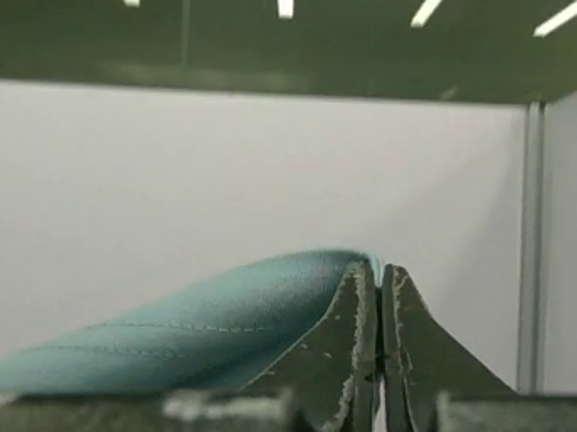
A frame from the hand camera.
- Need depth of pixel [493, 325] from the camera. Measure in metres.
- 0.827 m
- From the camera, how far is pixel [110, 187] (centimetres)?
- 82.6 cm
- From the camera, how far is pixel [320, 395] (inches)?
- 3.1 in
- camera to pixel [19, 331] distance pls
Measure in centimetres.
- 83.4 cm
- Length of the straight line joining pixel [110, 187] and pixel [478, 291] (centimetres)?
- 47.2 cm
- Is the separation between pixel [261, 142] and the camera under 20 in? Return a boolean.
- false
